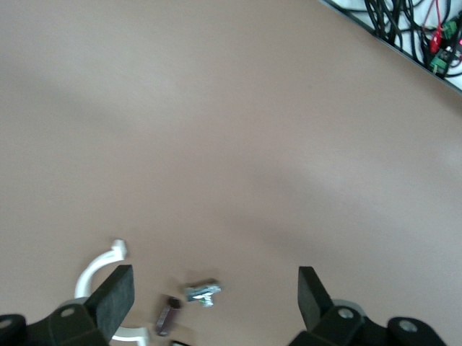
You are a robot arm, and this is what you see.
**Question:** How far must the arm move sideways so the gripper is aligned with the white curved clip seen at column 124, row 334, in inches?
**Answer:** 7.2 in to the left, more or less.

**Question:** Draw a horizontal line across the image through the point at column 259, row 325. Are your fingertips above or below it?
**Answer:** In the image, the fingertips are above the point at column 259, row 325.

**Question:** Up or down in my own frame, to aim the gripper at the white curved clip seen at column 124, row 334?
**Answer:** It's down in the gripper's frame.

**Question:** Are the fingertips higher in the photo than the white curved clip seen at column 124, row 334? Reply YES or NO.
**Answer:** YES.

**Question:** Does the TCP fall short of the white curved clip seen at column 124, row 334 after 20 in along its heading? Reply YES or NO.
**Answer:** NO

